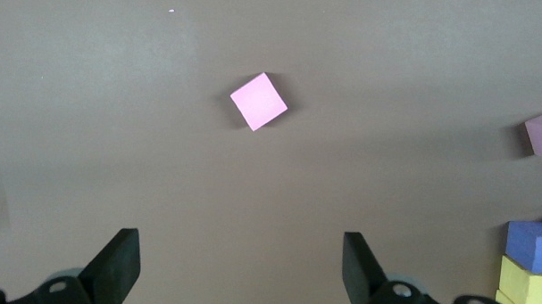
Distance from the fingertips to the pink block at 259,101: 34.2 centimeters.
